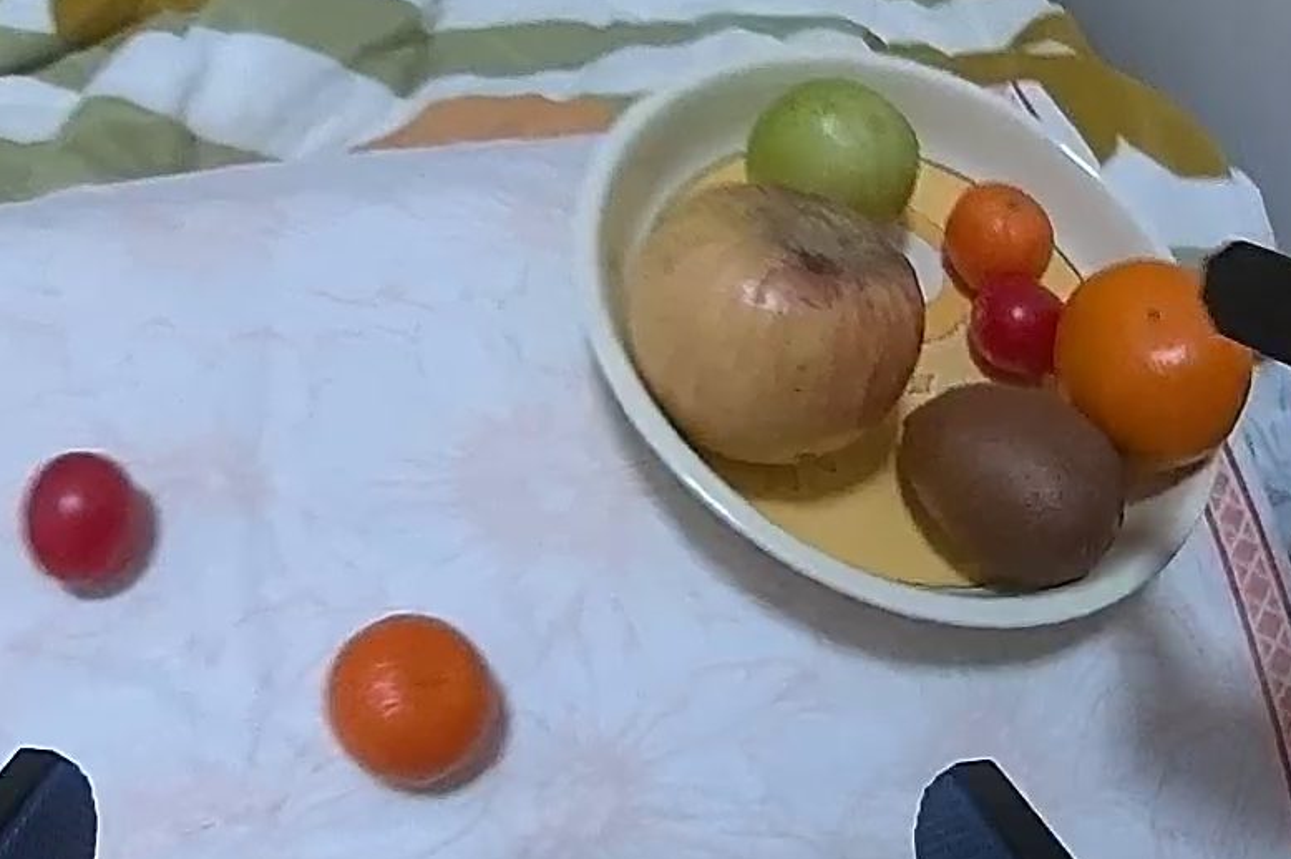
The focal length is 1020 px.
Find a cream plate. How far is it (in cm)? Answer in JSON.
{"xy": [636, 360], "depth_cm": 24.8}
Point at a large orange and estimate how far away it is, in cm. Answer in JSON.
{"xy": [1150, 352], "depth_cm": 22.6}
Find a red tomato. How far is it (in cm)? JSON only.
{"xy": [83, 518], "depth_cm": 23.3}
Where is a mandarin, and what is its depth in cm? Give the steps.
Pixel: (412, 700)
Opposite edges: (372, 623), (454, 786)
Span in pixels = √((454 - 372)² + (786 - 623)²) = 182 px
Physical span ≈ 4.0 cm
Distance = focal length · physical span / span in pixels = 1020 · 4.0 / 182 = 22.4 cm
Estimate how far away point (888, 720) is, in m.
0.241
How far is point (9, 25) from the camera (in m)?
0.610
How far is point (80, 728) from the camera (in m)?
0.231
